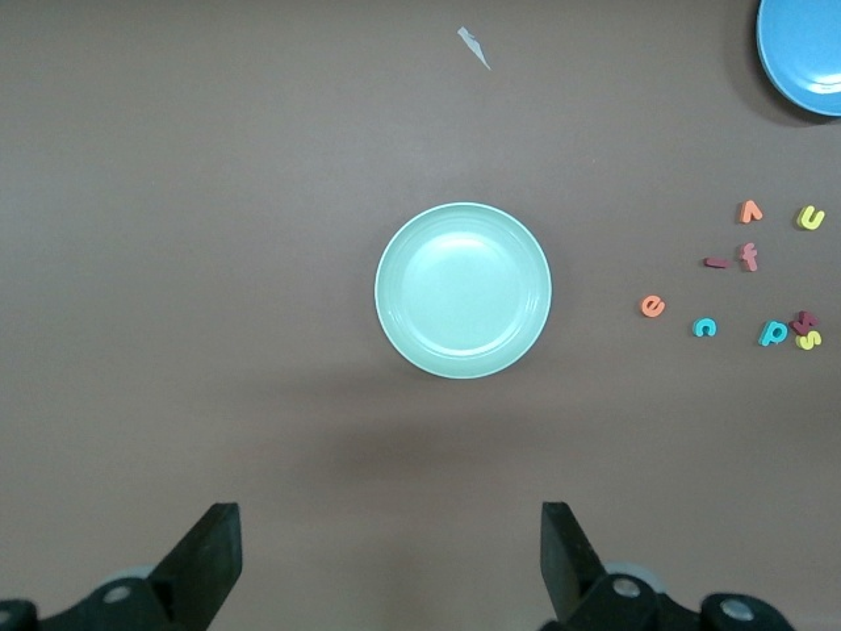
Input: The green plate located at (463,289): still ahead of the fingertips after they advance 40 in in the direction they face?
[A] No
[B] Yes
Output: A
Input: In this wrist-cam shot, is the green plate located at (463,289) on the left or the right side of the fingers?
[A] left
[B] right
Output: B
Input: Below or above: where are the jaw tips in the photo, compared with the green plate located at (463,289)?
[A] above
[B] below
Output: B
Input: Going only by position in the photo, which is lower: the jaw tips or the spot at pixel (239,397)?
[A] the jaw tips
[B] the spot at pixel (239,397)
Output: A
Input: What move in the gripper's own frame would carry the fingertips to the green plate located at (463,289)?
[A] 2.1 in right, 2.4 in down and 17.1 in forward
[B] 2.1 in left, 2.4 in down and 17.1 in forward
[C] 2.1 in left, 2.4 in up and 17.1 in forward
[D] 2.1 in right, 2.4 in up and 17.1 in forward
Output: D
